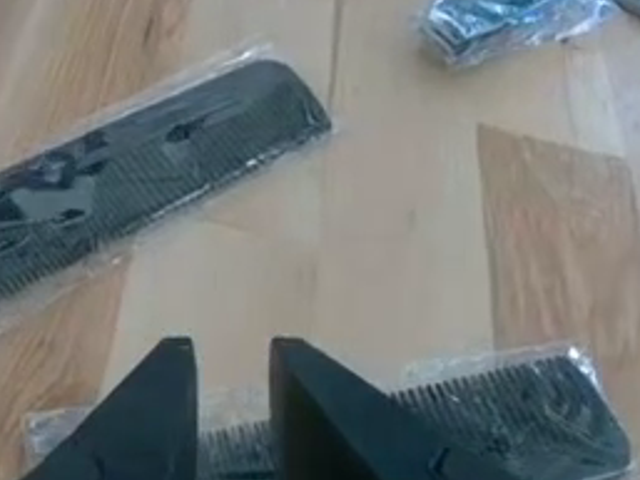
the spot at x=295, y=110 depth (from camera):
22.4 centimeters
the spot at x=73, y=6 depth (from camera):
22.3 centimeters
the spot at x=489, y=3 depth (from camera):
26.0 centimeters
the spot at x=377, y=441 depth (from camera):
7.6 centimeters
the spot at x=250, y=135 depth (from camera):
21.4 centimeters
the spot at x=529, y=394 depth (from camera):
19.3 centimeters
